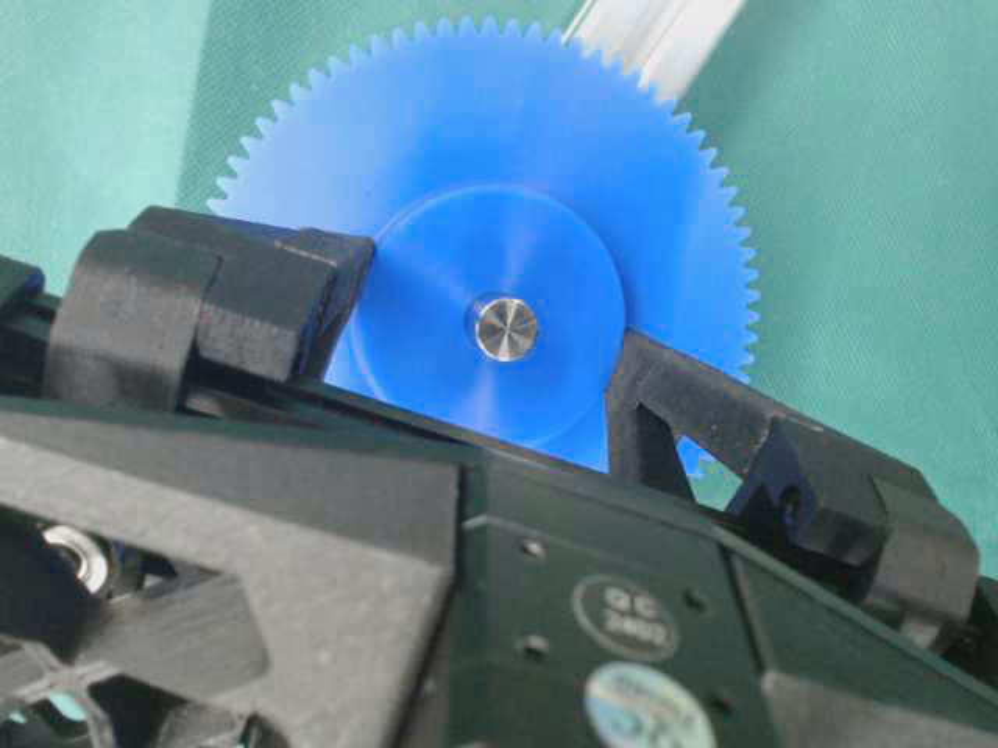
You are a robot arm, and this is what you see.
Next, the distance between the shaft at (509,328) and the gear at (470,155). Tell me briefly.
About 1.2 in, straight-line.
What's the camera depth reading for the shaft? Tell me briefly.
About 7.0 in.
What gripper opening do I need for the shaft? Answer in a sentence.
My estimate is 0.4 in.
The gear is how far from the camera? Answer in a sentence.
It's roughly 6.8 in from the lens.
